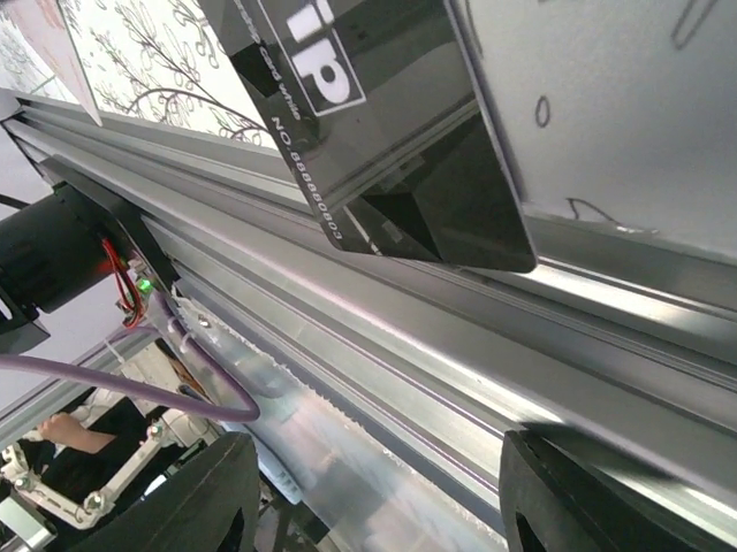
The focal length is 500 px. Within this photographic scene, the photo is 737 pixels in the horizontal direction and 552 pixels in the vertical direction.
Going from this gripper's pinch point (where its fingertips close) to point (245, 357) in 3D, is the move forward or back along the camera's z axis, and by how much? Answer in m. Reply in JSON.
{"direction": "forward", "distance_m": 0.164}

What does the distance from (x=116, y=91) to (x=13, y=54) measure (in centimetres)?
15.0

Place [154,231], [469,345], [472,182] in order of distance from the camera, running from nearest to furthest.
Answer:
[472,182]
[469,345]
[154,231]

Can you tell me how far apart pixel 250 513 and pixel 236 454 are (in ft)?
0.05

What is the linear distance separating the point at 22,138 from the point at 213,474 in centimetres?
53.5

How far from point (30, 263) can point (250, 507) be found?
0.913 ft

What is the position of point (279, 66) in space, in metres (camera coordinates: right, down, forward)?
(-0.015, -0.035, 0.082)

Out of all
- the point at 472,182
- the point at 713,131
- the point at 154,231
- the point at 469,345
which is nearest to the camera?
the point at 713,131

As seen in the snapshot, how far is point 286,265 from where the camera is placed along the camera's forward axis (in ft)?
0.46

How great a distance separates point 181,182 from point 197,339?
183 millimetres

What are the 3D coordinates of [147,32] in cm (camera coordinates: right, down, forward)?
(-5.1, -5.7, 11.5)

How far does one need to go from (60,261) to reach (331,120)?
0.29 metres

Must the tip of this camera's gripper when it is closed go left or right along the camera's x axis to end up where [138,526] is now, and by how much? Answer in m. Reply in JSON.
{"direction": "left", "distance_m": 0.031}

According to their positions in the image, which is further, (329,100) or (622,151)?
(329,100)

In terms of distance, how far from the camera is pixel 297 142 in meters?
0.09

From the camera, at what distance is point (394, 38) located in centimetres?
6.0

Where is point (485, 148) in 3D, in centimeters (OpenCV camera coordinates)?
(1.4, -1.6, 6.0)

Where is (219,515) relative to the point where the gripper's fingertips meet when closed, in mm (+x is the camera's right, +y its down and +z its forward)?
(-26, 1, -21)

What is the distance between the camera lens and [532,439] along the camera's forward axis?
85 millimetres

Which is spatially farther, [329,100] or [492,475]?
[492,475]

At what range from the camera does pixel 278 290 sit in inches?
6.38

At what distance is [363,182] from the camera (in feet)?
0.28

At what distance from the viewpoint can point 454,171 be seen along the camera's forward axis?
6.7cm

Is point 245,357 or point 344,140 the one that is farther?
point 245,357

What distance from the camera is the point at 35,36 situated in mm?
195

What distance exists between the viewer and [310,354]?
6.82 inches

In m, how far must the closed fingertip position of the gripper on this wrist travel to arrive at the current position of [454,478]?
0.04
